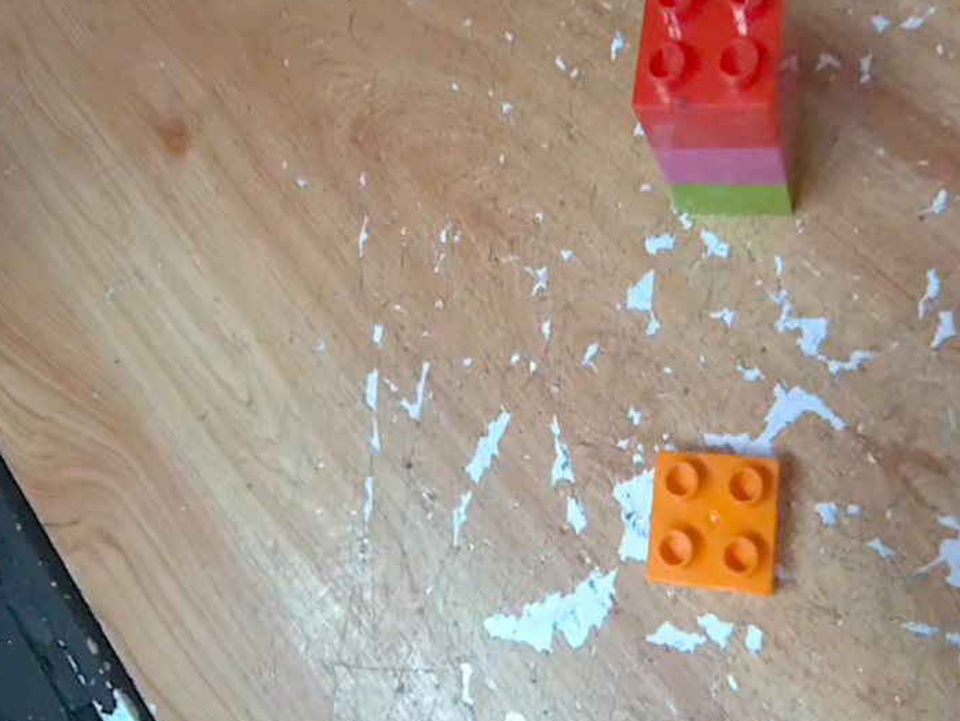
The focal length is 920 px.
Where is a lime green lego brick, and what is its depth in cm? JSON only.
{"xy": [695, 196], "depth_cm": 25.0}
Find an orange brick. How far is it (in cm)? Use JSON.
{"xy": [713, 494], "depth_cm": 23.5}
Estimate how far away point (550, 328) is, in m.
0.270
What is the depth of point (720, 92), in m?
0.205
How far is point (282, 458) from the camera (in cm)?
28.8
